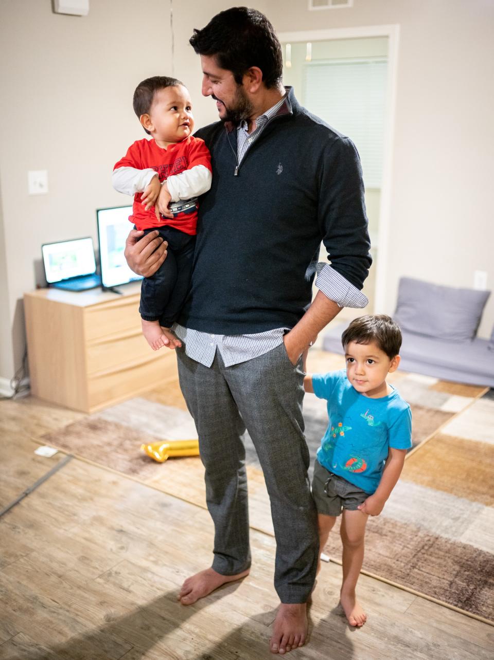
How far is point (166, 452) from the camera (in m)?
3.03
